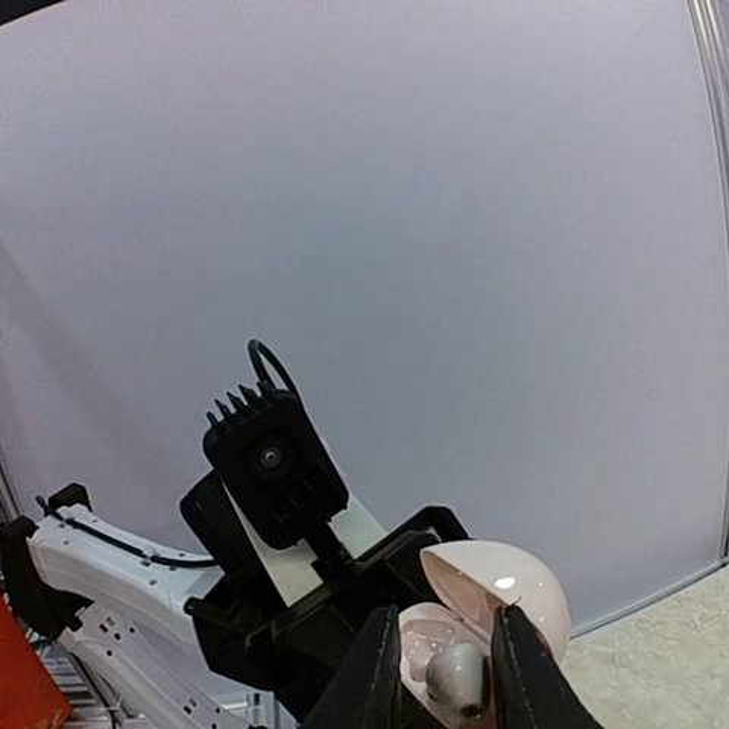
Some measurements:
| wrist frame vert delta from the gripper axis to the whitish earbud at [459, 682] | Down: 1 mm |
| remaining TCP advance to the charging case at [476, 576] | 13 mm |
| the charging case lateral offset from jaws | Right: 7 mm |
